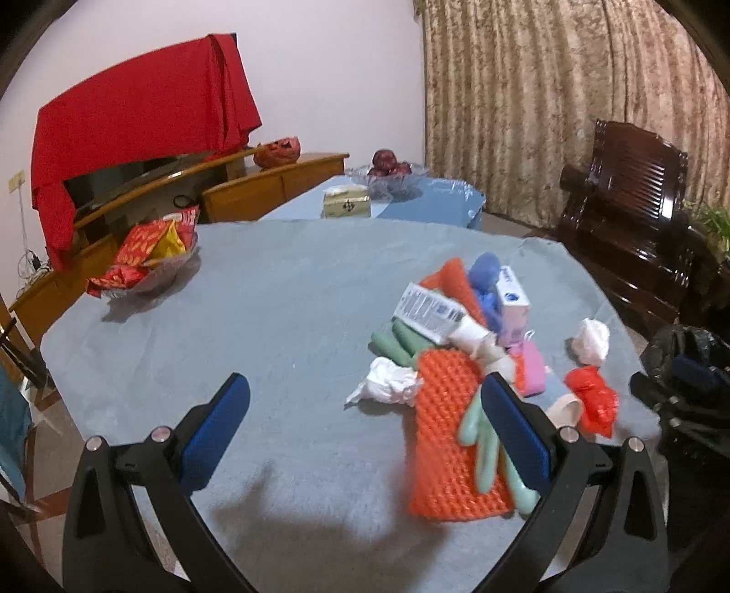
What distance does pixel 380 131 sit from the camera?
6.559 feet

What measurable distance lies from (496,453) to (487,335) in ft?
0.36

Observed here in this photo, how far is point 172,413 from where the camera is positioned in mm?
246

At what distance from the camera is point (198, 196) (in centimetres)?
129.9

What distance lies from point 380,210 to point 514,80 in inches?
76.46

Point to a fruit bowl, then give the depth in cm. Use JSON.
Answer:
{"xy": [388, 180], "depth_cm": 75.1}

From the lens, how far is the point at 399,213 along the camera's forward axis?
711mm

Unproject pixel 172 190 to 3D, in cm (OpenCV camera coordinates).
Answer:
(-107.0, -59.7, 118.7)

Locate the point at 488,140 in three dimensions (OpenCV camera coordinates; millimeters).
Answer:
(1003, -1308, 1881)

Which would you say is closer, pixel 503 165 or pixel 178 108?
pixel 178 108

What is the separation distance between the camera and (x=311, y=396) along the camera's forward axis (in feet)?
0.90

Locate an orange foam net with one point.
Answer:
(449, 434)

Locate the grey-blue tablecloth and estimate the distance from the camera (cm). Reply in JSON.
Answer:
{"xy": [273, 319], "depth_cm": 38.0}

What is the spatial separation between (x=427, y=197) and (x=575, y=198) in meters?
0.88

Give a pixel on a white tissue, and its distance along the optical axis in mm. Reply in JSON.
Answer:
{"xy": [385, 388], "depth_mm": 226}

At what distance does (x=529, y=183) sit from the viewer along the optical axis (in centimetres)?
182.1

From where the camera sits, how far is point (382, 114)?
1929mm

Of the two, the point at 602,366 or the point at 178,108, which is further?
the point at 178,108

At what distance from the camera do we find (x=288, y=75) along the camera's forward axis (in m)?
1.32

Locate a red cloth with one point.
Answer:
(137,101)

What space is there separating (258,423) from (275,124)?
1.78 m

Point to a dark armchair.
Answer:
(638, 205)

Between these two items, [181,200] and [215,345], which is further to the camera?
[181,200]
